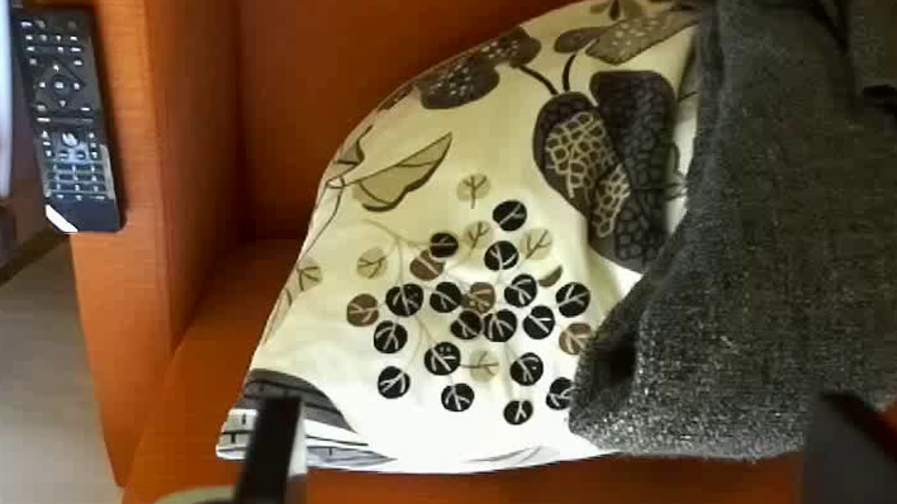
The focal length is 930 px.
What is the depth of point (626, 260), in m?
0.547
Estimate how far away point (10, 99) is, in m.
0.910
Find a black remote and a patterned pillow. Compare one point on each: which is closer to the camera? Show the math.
Black remote: at (63, 118), depth ~ 64.5 cm
Patterned pillow: at (454, 274), depth ~ 56.4 cm
Comparison: 56.4 < 64.5
Closer to the camera: patterned pillow
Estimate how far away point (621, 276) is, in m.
0.547
